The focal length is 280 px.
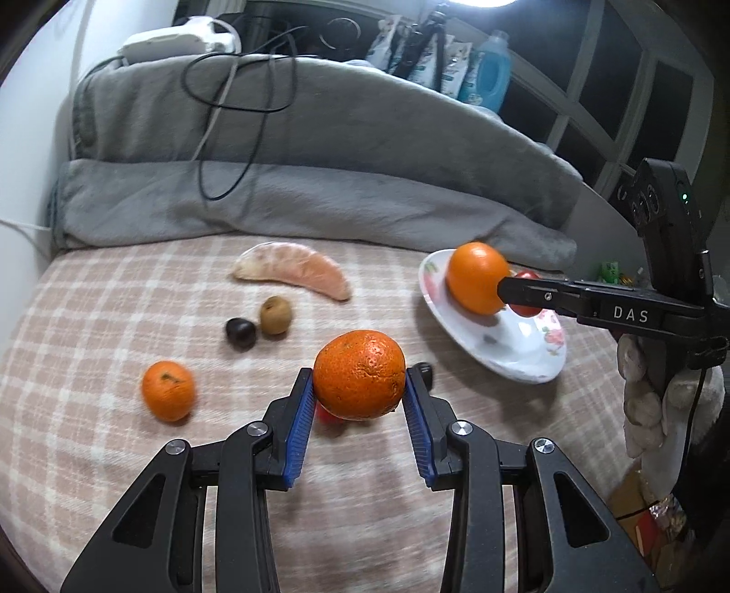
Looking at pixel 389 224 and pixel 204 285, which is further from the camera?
pixel 389 224

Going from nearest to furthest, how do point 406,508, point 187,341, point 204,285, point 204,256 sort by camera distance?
point 406,508
point 187,341
point 204,285
point 204,256

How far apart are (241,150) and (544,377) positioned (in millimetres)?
386

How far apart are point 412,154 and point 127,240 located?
0.354 m

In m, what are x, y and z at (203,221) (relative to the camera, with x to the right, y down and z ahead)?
(-0.168, -0.088, 0.260)

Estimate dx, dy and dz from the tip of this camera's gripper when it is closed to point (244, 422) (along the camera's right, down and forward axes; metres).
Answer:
(-0.071, 0.039, 0.021)

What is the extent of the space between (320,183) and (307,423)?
0.853ft

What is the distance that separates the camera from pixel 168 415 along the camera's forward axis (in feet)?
0.410

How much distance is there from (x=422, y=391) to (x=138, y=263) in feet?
0.913

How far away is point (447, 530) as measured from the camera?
0.124 m

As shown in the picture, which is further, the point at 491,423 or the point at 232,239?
the point at 232,239

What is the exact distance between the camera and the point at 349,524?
0.120m

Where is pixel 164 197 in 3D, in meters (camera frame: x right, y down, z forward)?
(-0.210, -0.114, 0.233)

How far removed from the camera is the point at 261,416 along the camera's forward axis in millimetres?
158

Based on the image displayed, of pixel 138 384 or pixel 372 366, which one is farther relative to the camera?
pixel 138 384

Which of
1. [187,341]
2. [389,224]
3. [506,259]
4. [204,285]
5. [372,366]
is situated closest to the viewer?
[372,366]

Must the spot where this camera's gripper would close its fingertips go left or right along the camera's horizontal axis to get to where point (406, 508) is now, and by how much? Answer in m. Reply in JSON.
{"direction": "right", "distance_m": 0.028}

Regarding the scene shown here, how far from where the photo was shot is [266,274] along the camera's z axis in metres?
0.240

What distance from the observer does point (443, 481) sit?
6.4 centimetres

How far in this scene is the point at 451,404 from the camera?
198 millimetres

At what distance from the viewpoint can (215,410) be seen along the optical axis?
15.1cm

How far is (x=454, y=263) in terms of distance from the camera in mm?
263

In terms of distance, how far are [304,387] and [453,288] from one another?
0.206 metres

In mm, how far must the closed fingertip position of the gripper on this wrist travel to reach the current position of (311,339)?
91

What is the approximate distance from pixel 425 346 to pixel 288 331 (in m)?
0.117

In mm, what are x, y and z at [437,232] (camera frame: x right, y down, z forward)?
(102, -93, 350)

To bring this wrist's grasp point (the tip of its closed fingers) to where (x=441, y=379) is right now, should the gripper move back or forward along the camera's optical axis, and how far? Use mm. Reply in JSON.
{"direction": "forward", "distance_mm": 85}
